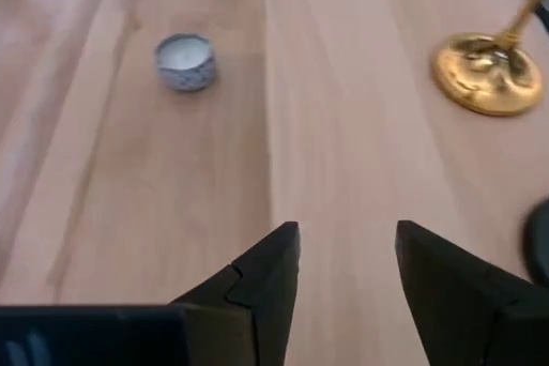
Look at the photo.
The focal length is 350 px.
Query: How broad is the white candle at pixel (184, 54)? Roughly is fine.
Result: Maybe 2 inches.
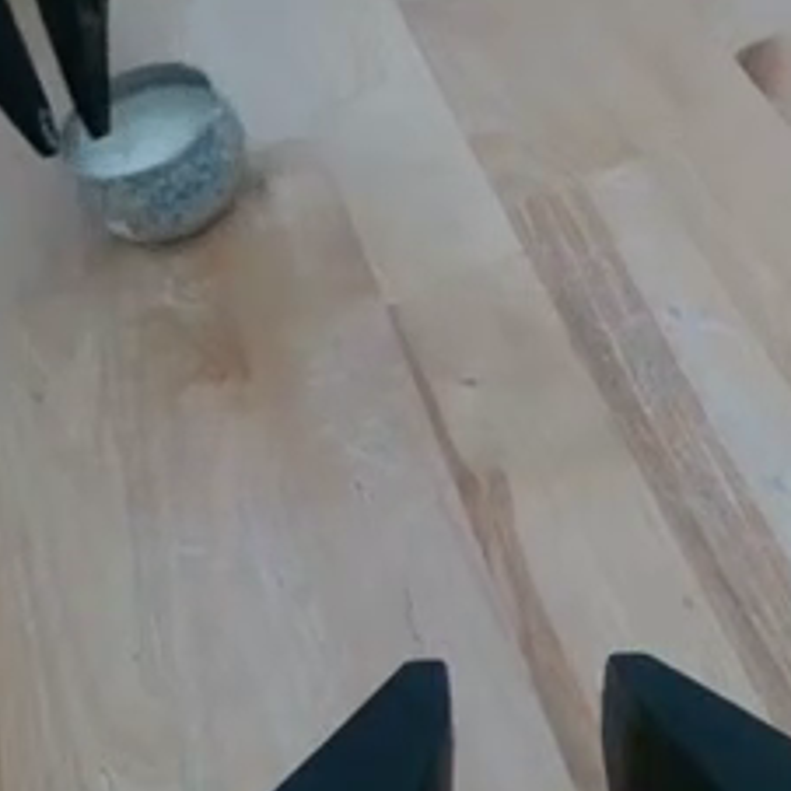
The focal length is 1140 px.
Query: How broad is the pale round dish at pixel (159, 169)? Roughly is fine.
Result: Maybe 2 inches.
